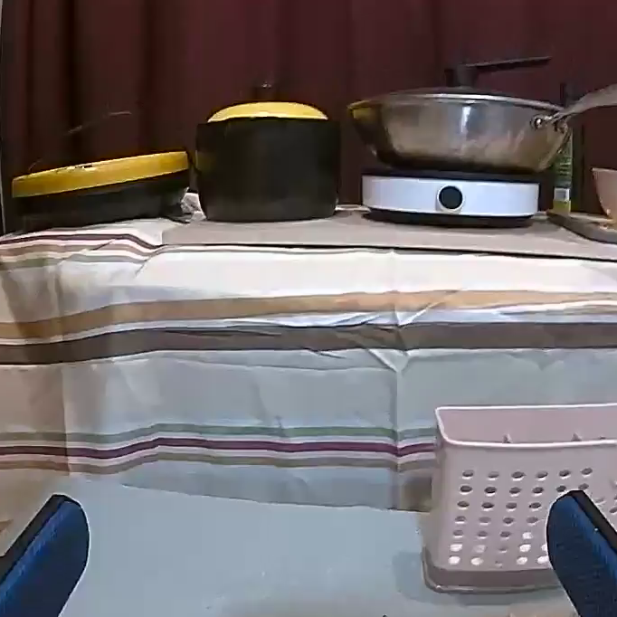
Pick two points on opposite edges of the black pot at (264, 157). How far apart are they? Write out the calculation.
Physical size ~ 21.0 cm
Edge pixels: (195, 161), (338, 161)
Size in the image = 338 - 195 = 143 px
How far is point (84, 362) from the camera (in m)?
0.681
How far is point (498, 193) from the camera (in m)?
0.664
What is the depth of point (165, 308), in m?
0.636
